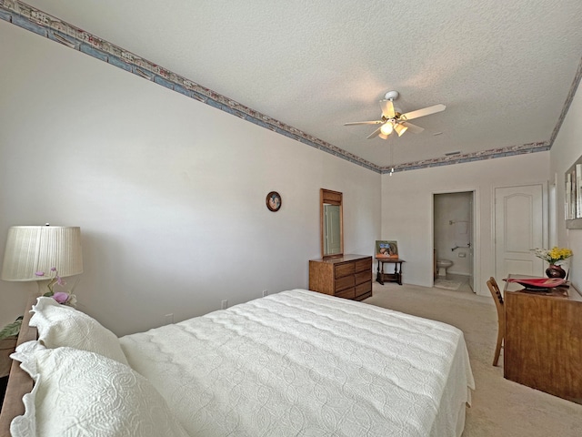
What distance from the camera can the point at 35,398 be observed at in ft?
1.94

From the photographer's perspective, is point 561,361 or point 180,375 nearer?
point 180,375

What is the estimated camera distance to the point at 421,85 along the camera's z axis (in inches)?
99.7

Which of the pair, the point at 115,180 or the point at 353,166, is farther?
the point at 353,166

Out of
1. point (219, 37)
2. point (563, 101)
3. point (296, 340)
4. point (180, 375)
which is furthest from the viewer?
point (563, 101)

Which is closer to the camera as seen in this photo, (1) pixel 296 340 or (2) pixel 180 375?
(2) pixel 180 375

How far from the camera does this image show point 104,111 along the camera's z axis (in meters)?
2.08

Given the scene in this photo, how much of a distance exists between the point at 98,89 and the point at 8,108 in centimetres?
58

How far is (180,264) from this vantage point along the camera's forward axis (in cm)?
251

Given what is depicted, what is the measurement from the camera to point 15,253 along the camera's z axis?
4.75ft

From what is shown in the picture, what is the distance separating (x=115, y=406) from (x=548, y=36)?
322cm

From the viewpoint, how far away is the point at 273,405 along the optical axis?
967 mm

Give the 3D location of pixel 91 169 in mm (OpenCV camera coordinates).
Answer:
(-1601, -390, 2008)

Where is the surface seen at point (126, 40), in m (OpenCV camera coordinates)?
(-1.34, -1.45, 2.04)

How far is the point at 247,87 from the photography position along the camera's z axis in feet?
8.80

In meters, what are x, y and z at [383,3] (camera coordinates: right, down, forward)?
(0.60, -1.41, 1.64)

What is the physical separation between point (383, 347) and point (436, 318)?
9.22ft

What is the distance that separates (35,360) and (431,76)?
3201 mm

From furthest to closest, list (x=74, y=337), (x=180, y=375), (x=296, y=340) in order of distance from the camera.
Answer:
(x=296, y=340) → (x=180, y=375) → (x=74, y=337)

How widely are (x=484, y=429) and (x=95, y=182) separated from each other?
3.34m

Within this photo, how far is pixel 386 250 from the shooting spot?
18.6 feet

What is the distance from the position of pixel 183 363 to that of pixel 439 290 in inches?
210

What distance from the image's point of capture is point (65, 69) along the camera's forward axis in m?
1.91
